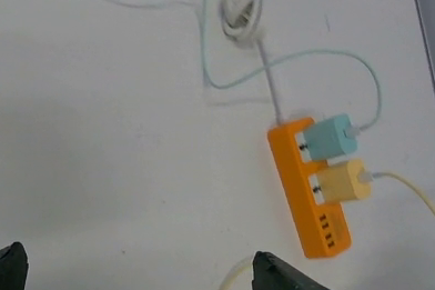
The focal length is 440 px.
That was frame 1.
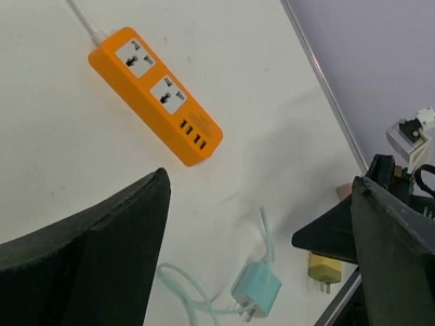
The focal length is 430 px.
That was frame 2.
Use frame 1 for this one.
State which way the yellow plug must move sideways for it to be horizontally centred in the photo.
left
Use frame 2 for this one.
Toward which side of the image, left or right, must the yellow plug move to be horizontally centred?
left
